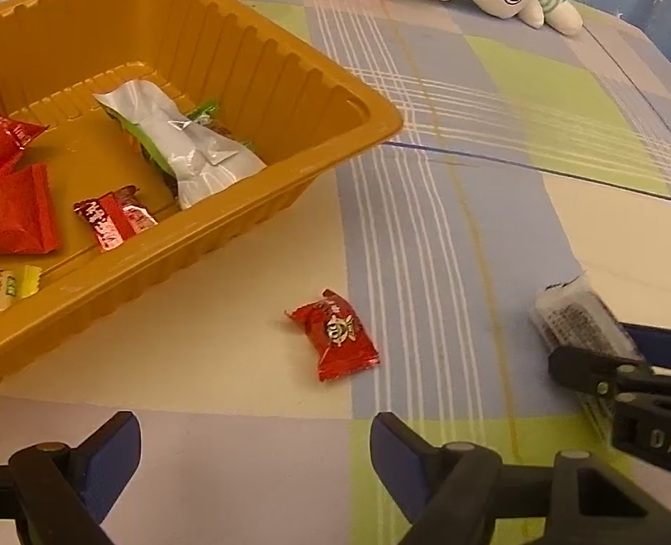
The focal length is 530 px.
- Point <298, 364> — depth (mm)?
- 219 mm
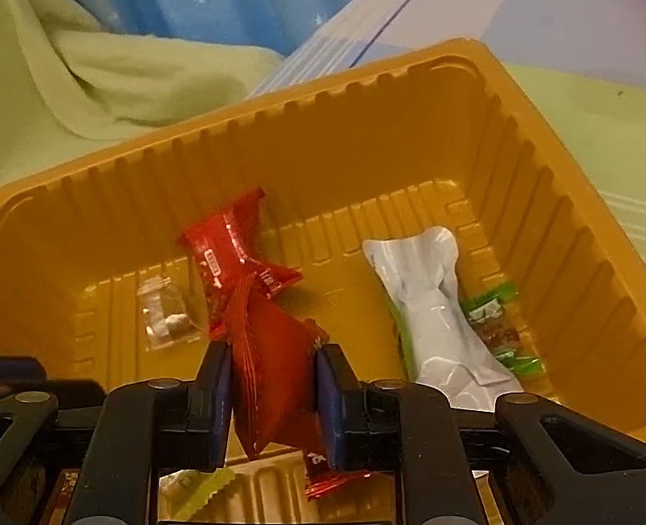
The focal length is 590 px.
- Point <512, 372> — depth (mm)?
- 228 mm
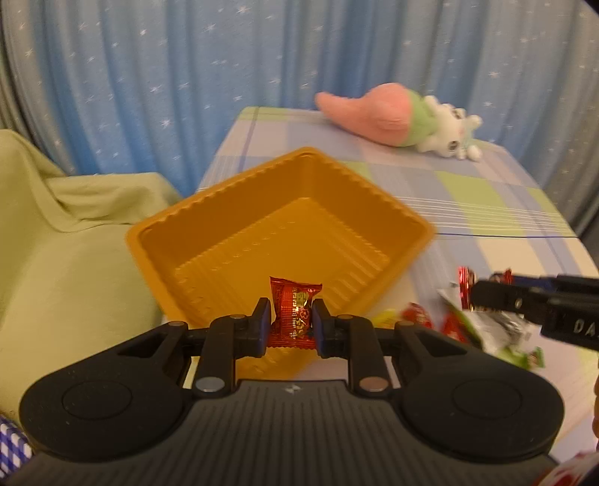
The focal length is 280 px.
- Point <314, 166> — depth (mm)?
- 374 mm
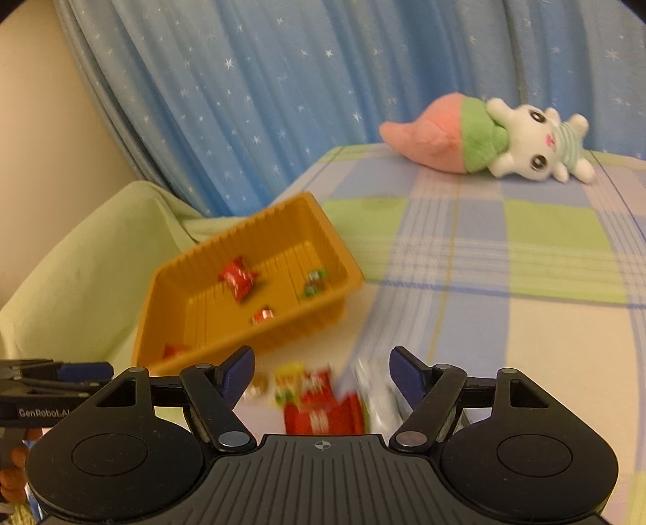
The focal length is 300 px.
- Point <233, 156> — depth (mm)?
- 1008 mm
